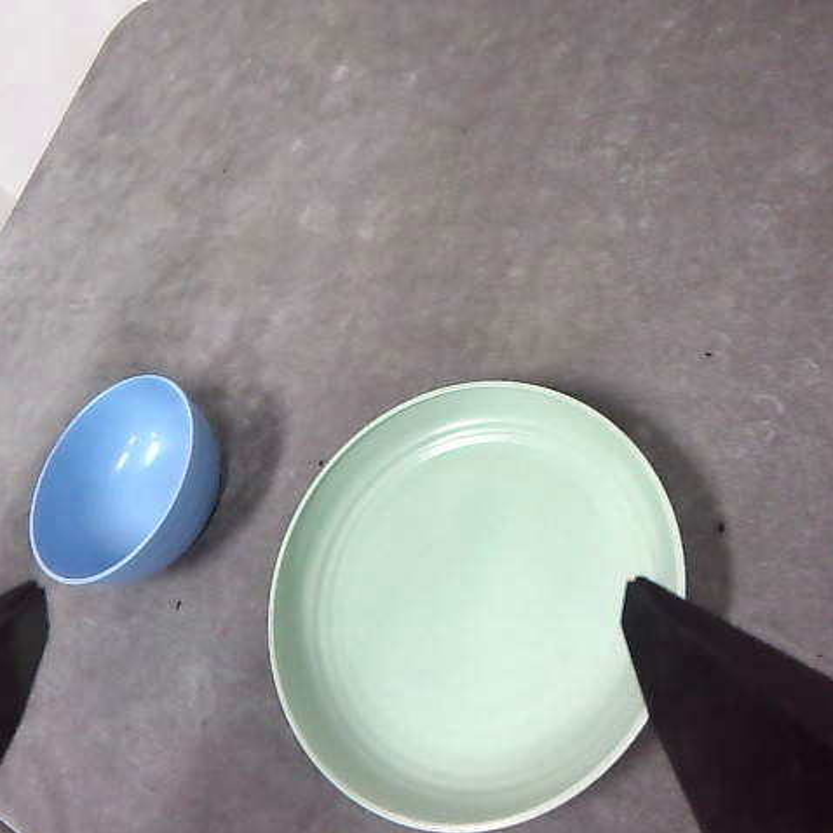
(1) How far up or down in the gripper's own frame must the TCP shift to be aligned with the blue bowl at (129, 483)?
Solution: 16.2cm down
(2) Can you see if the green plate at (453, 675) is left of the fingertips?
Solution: No
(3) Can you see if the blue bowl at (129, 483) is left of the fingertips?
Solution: Yes
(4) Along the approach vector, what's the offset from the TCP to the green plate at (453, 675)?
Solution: 18.4cm
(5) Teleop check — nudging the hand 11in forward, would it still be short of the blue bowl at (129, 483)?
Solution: Yes
